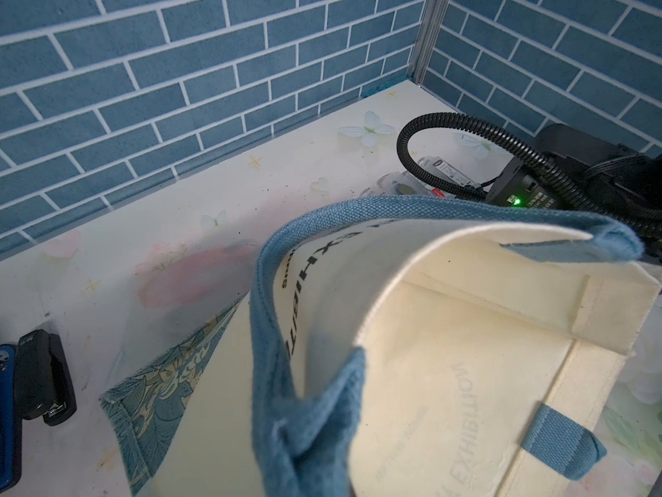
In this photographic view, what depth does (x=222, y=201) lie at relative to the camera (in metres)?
0.476

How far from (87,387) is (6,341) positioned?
5.33 inches

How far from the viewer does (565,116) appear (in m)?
0.602

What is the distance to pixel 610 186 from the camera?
217 millimetres

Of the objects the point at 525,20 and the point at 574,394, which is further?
the point at 525,20

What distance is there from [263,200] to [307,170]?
106mm

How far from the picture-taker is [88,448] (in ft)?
0.904

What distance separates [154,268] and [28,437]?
0.221 meters

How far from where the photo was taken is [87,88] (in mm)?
365

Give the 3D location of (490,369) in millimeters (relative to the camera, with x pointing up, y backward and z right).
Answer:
(-84, -210, 118)

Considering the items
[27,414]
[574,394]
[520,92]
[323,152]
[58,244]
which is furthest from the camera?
[520,92]

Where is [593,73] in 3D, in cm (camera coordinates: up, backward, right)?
(28.8, -54.8, 46.2)

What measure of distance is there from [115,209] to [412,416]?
0.535m

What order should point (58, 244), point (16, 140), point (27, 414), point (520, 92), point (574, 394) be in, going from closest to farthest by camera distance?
1. point (574, 394)
2. point (27, 414)
3. point (16, 140)
4. point (58, 244)
5. point (520, 92)

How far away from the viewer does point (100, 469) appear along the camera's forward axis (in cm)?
26.7

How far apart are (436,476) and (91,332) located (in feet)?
1.383

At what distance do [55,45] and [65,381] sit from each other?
0.374m

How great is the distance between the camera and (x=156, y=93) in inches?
16.62

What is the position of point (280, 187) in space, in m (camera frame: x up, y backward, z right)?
(0.100, -0.503, -0.093)

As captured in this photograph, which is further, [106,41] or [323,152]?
[323,152]

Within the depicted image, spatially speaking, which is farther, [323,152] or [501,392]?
[323,152]

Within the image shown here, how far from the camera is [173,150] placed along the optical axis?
0.491 meters

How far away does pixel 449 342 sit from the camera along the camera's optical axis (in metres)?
0.216
